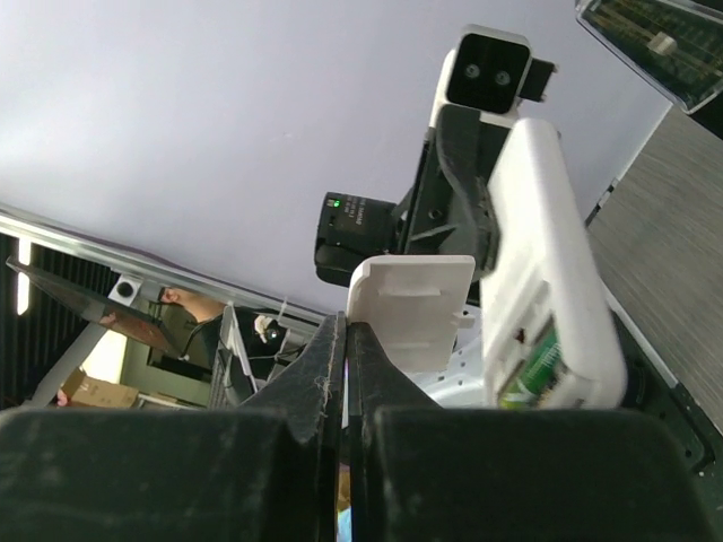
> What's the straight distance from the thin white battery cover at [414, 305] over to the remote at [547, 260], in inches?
roughly 1.5 in
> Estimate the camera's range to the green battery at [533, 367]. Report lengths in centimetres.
About 12.9 cm.
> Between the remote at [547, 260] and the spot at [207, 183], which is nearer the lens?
The remote at [547, 260] is nearer the lens.
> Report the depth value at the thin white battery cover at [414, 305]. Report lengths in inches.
I'd say 5.4 in.
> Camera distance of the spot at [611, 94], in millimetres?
The camera is 628 mm from the spot at [611, 94].
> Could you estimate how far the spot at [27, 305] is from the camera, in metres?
3.437 m from the camera.
